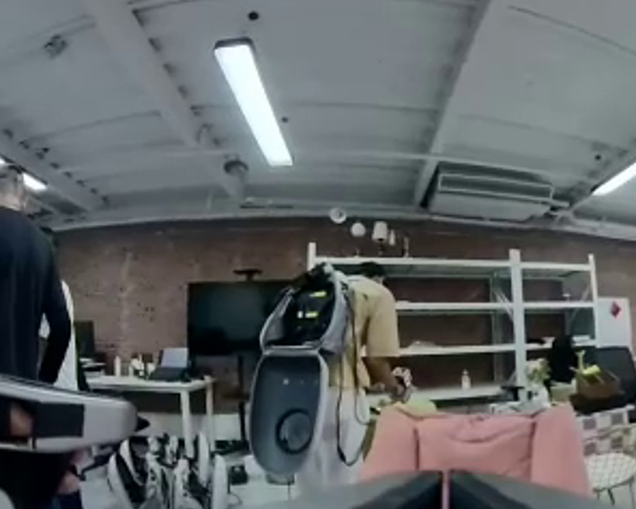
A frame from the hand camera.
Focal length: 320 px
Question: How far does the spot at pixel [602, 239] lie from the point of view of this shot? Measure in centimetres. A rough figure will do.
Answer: 330 centimetres from the camera.

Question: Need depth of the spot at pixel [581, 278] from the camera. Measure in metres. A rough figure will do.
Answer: Depth: 2.89 metres.

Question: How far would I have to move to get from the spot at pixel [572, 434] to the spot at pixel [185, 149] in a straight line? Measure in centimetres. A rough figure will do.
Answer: Roughly 328 centimetres in a straight line.

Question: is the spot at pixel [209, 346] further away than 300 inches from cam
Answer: no

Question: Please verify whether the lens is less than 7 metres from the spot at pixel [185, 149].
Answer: yes

